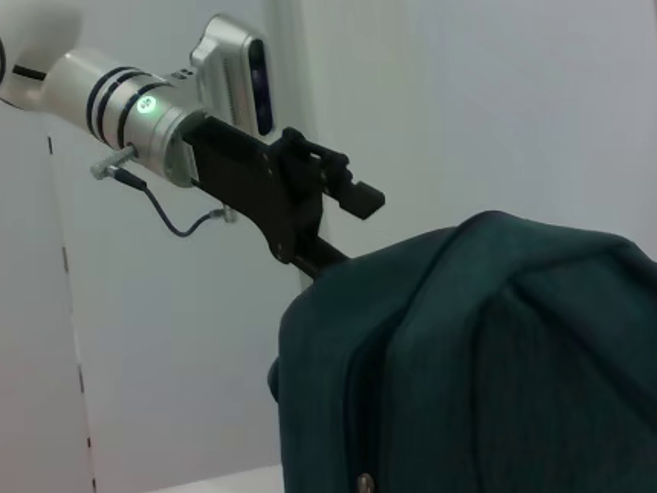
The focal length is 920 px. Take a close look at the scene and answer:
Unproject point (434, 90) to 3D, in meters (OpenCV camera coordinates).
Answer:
(0.116, -0.170, 1.011)

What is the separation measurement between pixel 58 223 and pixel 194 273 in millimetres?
226

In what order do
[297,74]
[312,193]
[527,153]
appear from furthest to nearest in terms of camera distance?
[297,74] > [527,153] > [312,193]

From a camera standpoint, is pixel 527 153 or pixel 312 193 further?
pixel 527 153

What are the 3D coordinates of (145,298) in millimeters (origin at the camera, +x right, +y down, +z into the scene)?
(-282, 80, 1420)

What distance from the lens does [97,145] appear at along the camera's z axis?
1394mm

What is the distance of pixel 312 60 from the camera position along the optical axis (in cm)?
132.3

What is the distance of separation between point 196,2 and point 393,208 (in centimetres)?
48.4

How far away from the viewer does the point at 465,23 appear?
0.94 meters

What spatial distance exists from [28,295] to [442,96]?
2.502 feet

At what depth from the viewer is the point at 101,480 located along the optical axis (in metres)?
1.43

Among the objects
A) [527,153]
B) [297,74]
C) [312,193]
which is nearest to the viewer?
[312,193]

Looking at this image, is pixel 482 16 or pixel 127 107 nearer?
pixel 127 107

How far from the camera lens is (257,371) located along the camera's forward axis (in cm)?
142.8

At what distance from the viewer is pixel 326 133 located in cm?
131.1

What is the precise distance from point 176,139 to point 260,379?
822mm

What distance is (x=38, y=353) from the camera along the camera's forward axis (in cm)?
142.8

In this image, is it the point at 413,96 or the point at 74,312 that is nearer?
the point at 413,96

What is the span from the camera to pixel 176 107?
66.1 cm

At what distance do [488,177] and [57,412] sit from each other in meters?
0.83

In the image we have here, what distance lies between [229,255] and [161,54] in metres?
0.33

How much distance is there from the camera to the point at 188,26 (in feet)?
4.53

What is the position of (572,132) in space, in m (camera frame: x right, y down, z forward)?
(0.211, -0.100, 0.816)
